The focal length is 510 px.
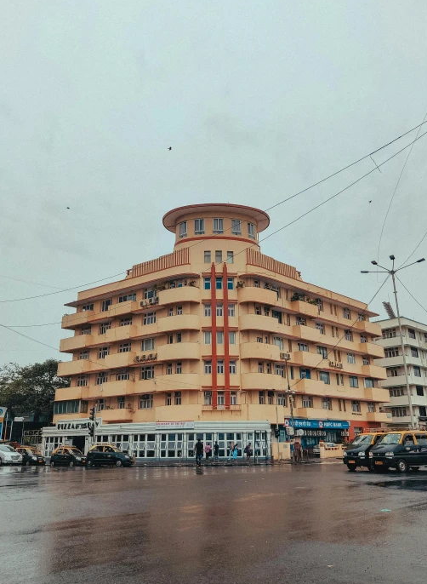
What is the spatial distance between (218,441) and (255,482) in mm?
22292

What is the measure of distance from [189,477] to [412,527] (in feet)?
50.1

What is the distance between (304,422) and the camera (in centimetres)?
4625

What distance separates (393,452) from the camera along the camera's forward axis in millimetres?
23289

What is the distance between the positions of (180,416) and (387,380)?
3411cm

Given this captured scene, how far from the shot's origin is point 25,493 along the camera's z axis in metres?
15.5

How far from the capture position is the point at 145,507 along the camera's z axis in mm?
11628

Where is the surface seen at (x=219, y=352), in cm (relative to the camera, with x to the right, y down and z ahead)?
(46, 503, 4253)

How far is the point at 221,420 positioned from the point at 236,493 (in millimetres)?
26365

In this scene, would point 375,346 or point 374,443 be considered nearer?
point 374,443

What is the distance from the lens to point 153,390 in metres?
43.5

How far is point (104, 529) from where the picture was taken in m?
8.81

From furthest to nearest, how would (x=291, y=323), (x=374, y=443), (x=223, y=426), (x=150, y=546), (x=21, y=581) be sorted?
(x=291, y=323)
(x=223, y=426)
(x=374, y=443)
(x=150, y=546)
(x=21, y=581)

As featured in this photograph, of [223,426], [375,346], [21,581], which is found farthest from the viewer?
[375,346]

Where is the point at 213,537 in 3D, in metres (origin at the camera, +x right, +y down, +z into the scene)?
(-0.01, 3.84, 7.97)

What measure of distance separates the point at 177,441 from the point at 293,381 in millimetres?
12186

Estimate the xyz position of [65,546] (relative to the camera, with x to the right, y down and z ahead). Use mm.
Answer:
(-2166, 3727, 7473)

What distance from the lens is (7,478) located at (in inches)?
914

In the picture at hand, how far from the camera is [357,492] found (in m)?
14.5

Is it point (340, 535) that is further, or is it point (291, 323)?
point (291, 323)

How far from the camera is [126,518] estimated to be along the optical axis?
1012cm

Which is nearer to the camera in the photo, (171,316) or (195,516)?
(195,516)

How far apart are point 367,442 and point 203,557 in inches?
862
